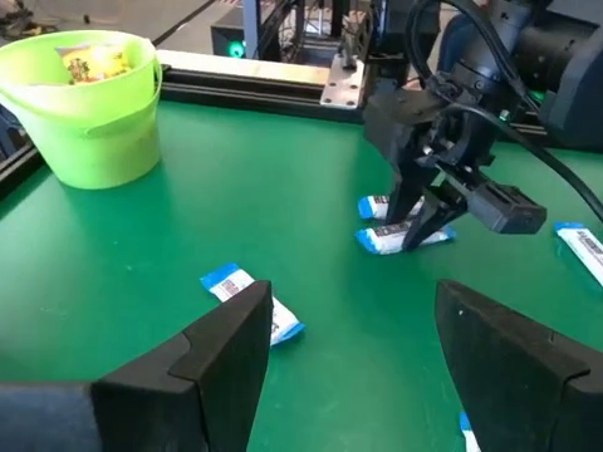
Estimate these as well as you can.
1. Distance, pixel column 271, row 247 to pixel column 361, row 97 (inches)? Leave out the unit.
11.3
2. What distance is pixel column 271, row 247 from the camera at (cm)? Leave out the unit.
37.0
